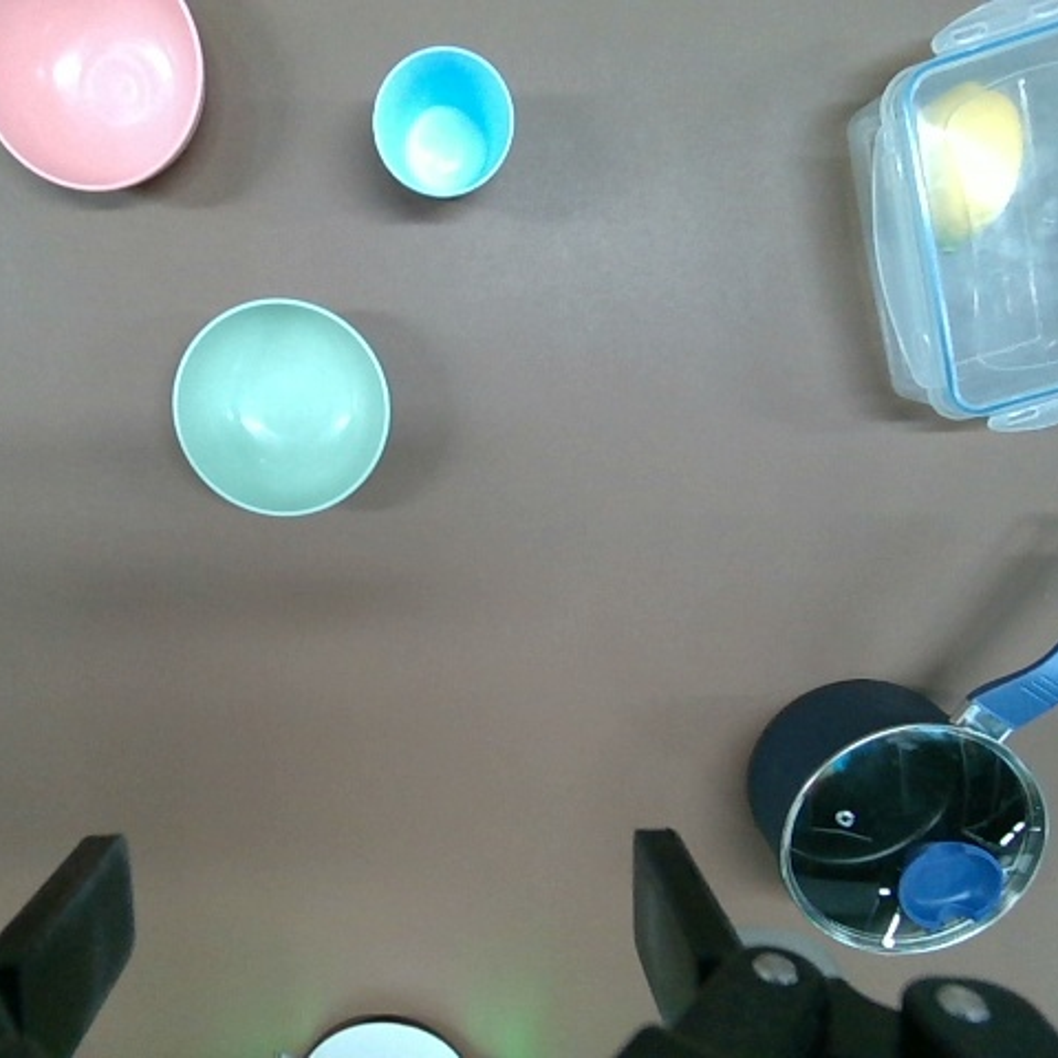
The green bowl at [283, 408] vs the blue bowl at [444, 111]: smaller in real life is the blue bowl.
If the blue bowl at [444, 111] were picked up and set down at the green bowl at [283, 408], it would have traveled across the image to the left.
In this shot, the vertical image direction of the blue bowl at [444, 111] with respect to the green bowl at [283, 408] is up.
